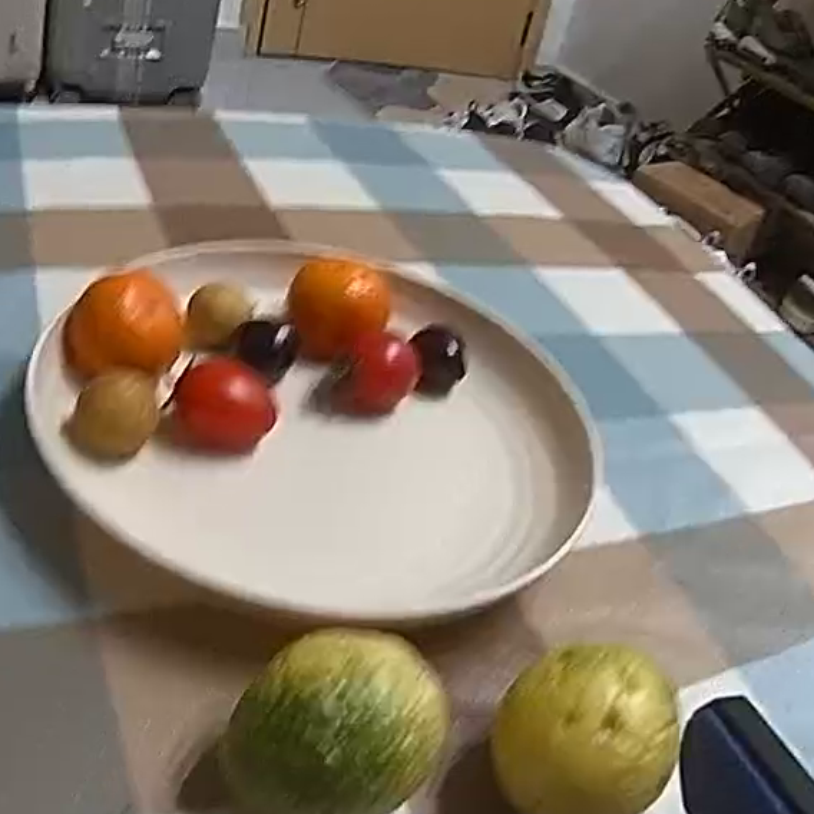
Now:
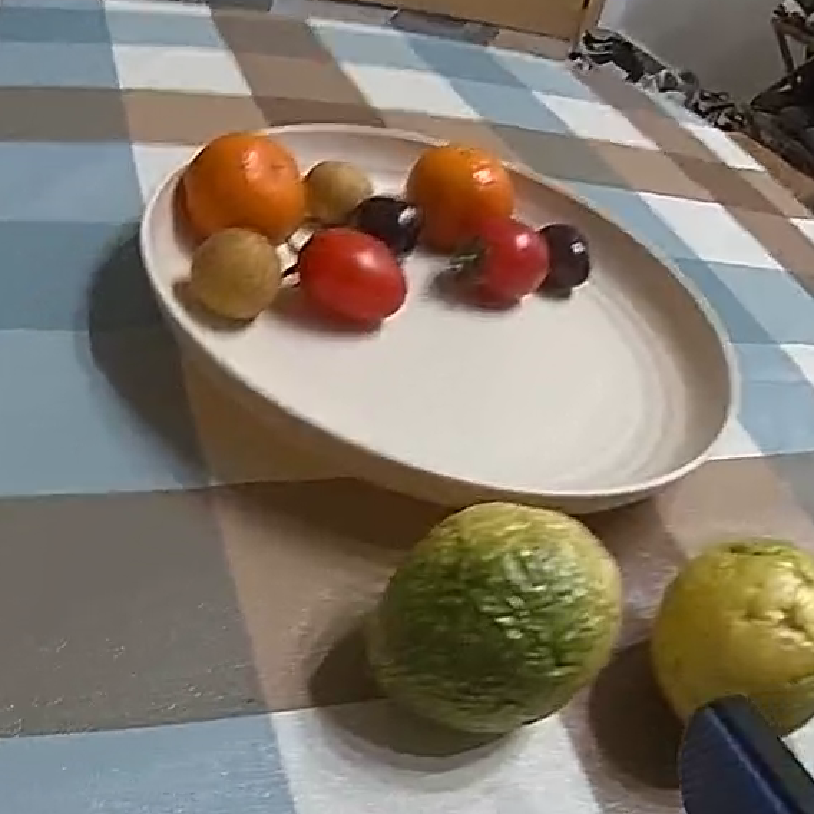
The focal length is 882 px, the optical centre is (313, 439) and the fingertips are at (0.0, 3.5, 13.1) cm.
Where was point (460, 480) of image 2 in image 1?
[305, 607]
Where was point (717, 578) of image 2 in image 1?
[542, 686]
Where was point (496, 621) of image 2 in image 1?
[314, 748]
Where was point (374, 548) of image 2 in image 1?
[244, 663]
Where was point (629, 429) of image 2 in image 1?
[497, 526]
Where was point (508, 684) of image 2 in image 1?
[330, 799]
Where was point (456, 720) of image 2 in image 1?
out of view
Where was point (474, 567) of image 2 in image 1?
[295, 701]
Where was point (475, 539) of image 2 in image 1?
[298, 674]
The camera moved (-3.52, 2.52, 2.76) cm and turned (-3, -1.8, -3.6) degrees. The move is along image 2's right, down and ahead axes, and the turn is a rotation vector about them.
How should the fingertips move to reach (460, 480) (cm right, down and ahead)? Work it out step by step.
Match in image 1: (305, 607)
Lens distortion: small
With the camera's turn undone = (305, 607) rotated by (3, 1.8, 3.6) degrees = (324, 560)
Shift in x = 324 - 460 = -136 px
Pixels from centre = 324 - 313 = 11 px
Depth = (focal length × move right - pixels from centre × move ahead) / shift = (882 × (-3.52) - 11 × 2.76) / (-136) = (-3104.64 - 30.36) / (-136) = -3135 / (-136) = 23.1 cm
Right of the camera = (x - centre x) × depth / focal length = (460 - 313) × 23.1 / 882 = 3.9 cm
Down from the camera = (y - centre y) × depth / focal length = (480 - 439) × 23.1 / 882 = 1.1 cm
From the fingertips = (right, down, depth) - fingertips = (3.9, 1.1, 23.1) - (0.0, 3.5, 13.1) = (3.9, -2.4, 10.0) cm
Is that point where the fingertips would close? no
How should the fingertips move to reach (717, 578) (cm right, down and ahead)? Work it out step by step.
Match in image 1: (542, 686)
Lens distortion: too large to triangulate
Depth ≈ 20.4 cm
Right of the camera ≈ 10.2 cm
Down from the camera ≈ 3.5 cm
From the fingertips = (right, down, depth) - fingertips = (10.2, 3.5, 20.4) - (0.0, 3.5, 13.1) = (10.2, 0.0, 7.3) cm
Is that point where the fingertips would close? no
